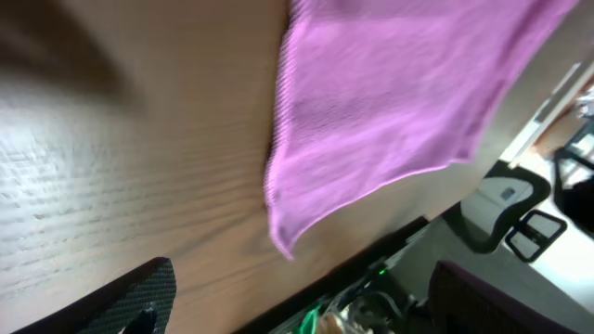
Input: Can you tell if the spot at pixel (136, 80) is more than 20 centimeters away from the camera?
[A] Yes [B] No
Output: B
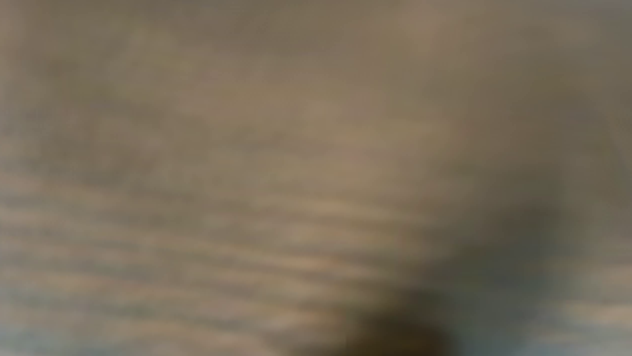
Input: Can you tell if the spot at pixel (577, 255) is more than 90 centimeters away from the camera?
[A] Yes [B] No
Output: B
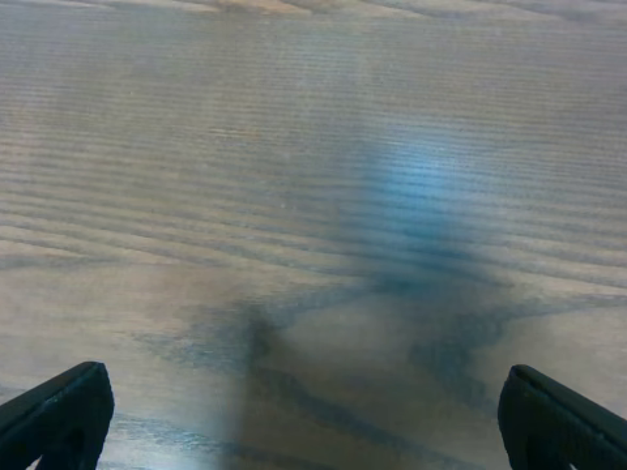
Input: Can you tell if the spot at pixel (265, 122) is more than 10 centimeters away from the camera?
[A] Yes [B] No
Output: A
